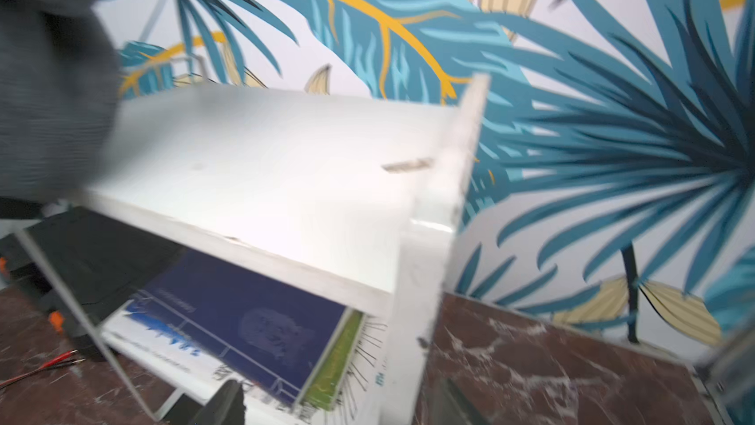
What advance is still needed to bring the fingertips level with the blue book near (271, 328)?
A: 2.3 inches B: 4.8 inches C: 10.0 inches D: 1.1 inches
B
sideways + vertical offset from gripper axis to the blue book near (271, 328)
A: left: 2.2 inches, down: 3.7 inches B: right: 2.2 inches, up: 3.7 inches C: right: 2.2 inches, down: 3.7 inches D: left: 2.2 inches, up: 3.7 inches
A
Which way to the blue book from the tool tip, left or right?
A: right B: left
B
